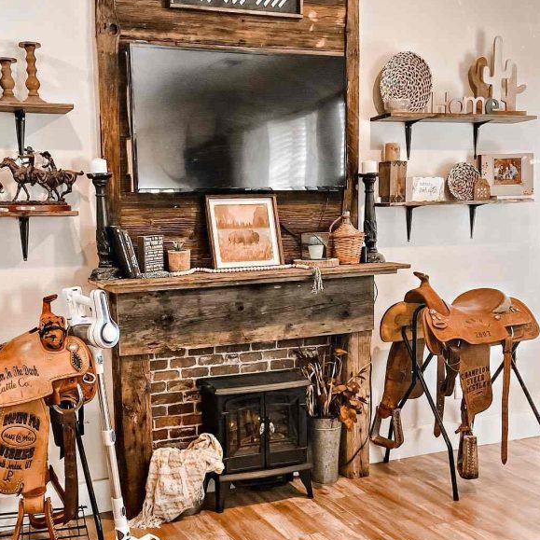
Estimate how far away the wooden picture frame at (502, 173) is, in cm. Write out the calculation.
Endpoints: (480, 172), (533, 172)
Actual span ≈ 26.8 cm
Span in the image = 533 − 480 = 53 px
Focal length ≈ 720 px
Distance from the camera = focal length × actual span / span in the image = 720 × 26.8 / 53 = 364.1 cm
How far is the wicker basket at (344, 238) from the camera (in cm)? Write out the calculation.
Endpoints: (345, 211), (347, 264)
Actual span ≈ 24.1 cm
Span in the image = √((347 − 345)² + (264 − 211)²) = 53 px
Distance from the camera = focal length × actual span / span in the image = 720 × 24.1 / 53 = 327.4 cm
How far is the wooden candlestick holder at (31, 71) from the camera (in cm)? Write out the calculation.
Endpoints: (29, 41), (31, 101)
Actual span ≈ 22.7 cm
Span in the image = √((31 − 29)² + (101 − 41)²) = 60 px
Distance from the camera = focal length × actual span / span in the image = 720 × 22.7 / 60 = 272.4 cm
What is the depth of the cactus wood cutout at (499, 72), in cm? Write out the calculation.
Endpoints: (481, 55), (512, 111)
Actual span ≈ 30.9 cm
Span in the image = √((512 − 481)² + (111 − 55)²) = 64 px
Distance from the camera = focal length × actual span / span in the image = 720 × 30.9 / 64 = 347.6 cm
